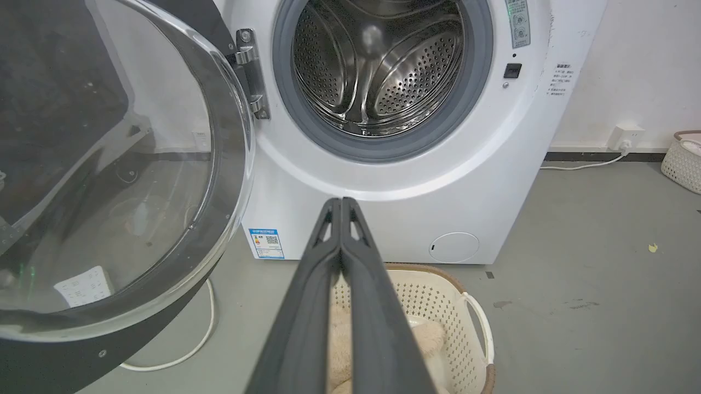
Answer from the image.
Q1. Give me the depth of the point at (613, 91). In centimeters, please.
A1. 88.8 cm

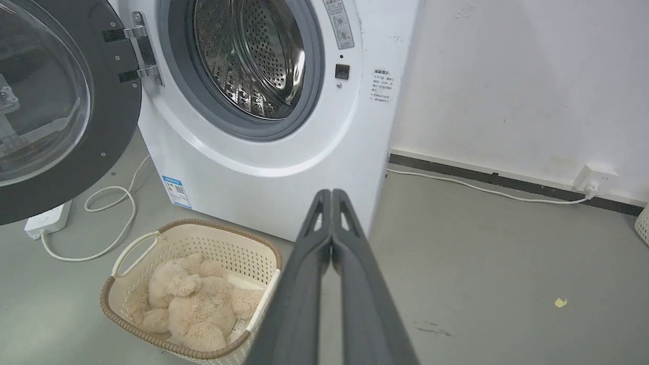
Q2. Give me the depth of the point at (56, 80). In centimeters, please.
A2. 39.2 cm

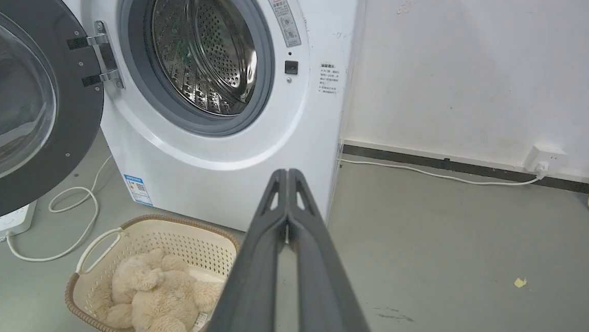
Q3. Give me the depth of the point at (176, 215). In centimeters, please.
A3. 76.4 cm

